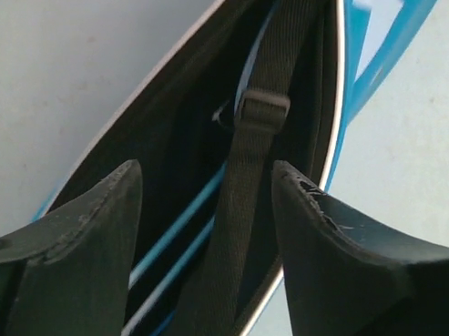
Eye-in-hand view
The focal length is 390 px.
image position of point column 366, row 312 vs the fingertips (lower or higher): Lower.
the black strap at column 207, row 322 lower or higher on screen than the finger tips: Lower.
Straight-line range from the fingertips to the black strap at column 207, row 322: 90 millimeters.
